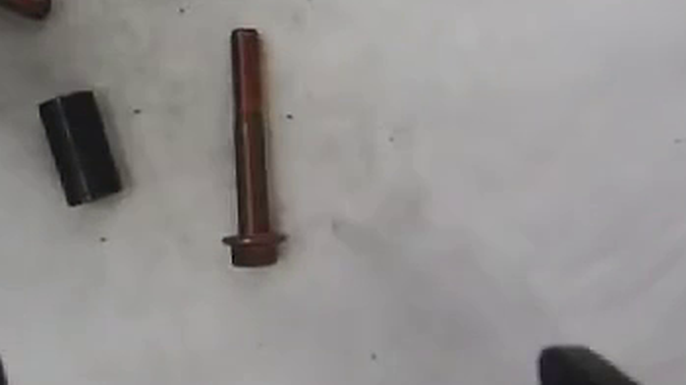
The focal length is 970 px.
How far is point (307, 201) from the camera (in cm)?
30.6
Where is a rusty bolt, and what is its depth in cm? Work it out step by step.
Position in the image: (256, 246)
Endpoints: (253, 268), (261, 58)
Span in the image = sqrt((261 - 253)^2 + (268 - 58)^2) = 210 px
Real span ≈ 6.6 cm
Distance = focal length * real span / span in the image = 970 * 6.6 / 210 = 30.5 cm
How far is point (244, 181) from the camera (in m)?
0.298
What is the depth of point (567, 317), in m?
0.300
